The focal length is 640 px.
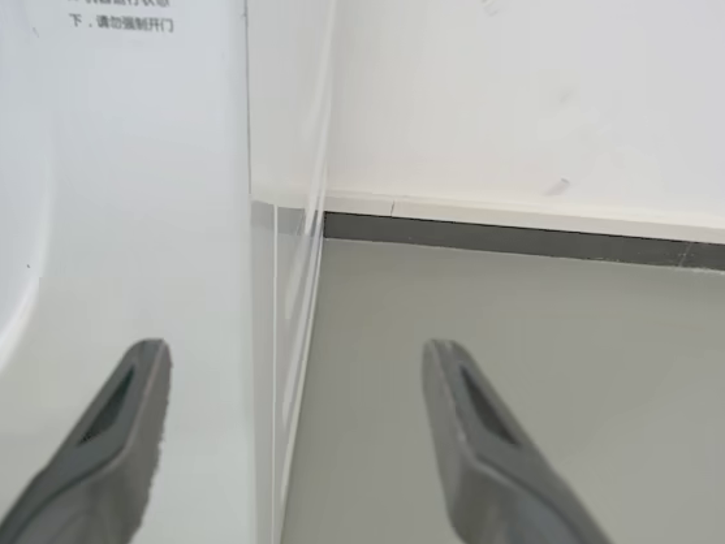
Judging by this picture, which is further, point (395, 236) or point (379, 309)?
point (395, 236)

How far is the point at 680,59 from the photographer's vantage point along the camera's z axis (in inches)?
30.59

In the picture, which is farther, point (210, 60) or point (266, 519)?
point (266, 519)

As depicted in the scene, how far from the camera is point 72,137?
0.200 m

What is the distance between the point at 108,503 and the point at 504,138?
818 mm

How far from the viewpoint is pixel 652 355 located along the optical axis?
2.615 ft

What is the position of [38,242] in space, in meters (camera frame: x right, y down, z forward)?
(-0.121, -0.012, 0.229)

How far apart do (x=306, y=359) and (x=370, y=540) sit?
8.63 inches

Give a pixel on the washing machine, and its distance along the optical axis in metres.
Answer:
[82, 250], 0.227 metres

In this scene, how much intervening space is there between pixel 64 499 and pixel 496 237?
2.901 ft

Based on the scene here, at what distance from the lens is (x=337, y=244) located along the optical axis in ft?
3.061

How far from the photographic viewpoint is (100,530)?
0.248ft

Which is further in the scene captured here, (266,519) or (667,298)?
(667,298)

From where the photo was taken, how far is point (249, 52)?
19.0cm

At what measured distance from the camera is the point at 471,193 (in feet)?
2.935

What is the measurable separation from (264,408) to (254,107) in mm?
157

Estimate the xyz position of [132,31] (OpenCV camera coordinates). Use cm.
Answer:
(-6.5, -6.8, 18.0)

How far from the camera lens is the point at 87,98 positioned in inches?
7.56
